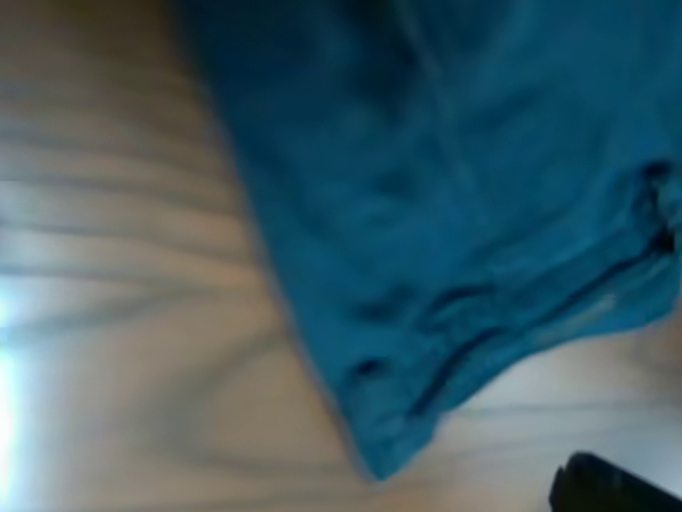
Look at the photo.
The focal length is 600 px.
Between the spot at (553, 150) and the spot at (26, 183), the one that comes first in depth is the spot at (26, 183).
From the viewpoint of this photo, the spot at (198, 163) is 13.1 centimetres away.
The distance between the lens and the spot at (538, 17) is 16.8 centimetres.
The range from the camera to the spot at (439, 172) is 17.2 centimetres.
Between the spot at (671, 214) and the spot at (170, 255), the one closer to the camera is the spot at (170, 255).
